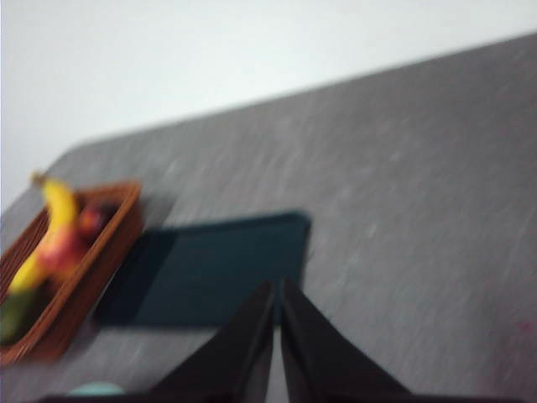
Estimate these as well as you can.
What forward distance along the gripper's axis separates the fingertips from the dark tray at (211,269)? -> 297 mm
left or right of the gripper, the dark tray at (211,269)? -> Left
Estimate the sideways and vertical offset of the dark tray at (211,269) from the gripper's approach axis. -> 79 mm left, 174 mm down
